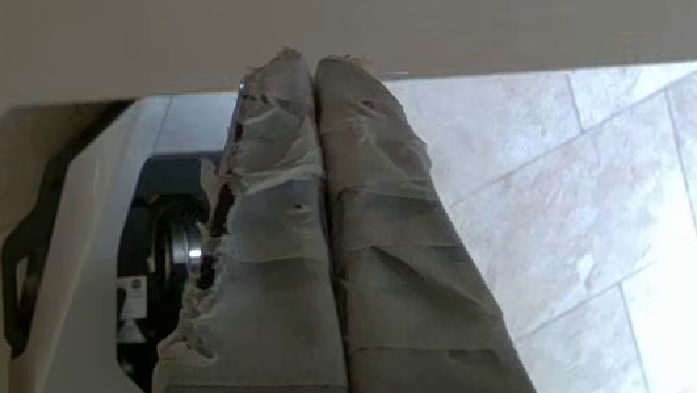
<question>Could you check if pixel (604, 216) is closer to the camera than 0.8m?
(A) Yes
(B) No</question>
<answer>(B) No</answer>
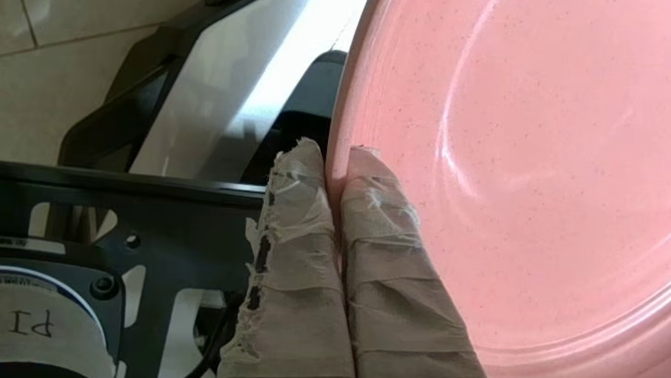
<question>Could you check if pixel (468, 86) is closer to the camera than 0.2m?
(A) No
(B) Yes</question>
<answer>(B) Yes</answer>
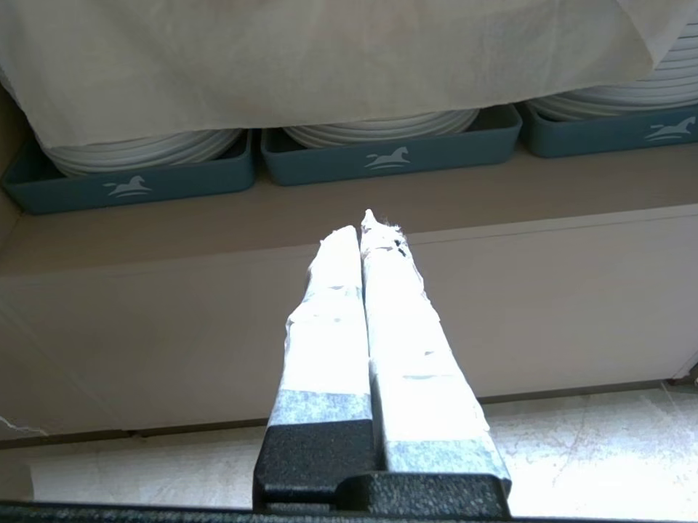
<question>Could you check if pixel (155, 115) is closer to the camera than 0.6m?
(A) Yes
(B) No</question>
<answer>(A) Yes</answer>
